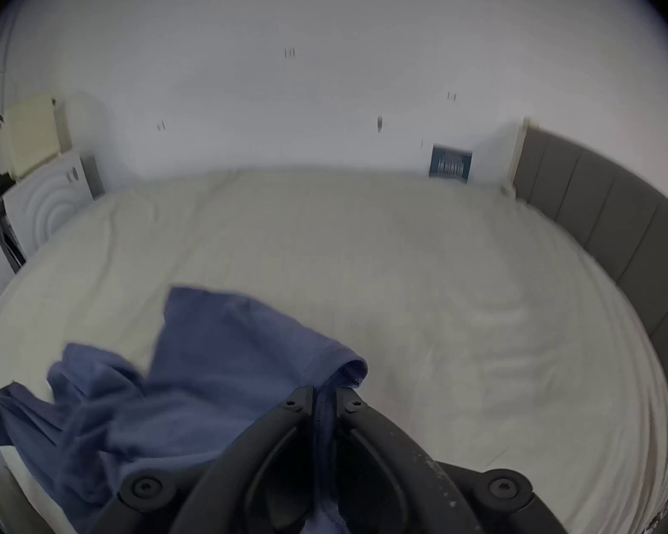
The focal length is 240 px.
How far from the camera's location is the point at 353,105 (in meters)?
0.787

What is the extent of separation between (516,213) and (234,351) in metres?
0.813

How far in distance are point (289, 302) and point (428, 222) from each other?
1.216 feet

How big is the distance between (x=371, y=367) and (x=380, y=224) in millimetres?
329

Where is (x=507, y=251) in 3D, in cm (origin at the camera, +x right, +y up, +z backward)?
(37.7, 4.0, -43.9)

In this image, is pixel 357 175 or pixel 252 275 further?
pixel 357 175

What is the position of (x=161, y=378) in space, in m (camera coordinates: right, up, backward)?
(-0.207, -0.130, -0.218)

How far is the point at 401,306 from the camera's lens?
33.0 cm

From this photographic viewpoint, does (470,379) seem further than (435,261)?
No

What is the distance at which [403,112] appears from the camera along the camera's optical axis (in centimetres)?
78.6

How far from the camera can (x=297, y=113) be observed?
0.816m

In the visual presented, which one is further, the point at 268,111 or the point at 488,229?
the point at 268,111

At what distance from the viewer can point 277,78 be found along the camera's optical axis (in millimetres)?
726

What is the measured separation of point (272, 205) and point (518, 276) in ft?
1.884

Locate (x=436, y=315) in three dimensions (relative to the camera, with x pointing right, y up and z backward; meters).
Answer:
(0.144, -0.067, -0.316)

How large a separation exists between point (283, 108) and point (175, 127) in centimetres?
52.1

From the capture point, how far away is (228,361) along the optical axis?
24.4 cm

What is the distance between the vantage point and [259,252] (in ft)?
1.390

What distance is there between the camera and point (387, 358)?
0.882 ft

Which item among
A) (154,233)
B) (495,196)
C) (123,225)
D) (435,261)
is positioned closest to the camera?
(435,261)

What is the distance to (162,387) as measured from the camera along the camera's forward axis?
212 mm

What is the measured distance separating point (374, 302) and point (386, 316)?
29mm

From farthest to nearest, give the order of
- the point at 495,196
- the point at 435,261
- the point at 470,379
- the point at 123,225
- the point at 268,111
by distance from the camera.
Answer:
the point at 268,111 → the point at 495,196 → the point at 123,225 → the point at 435,261 → the point at 470,379
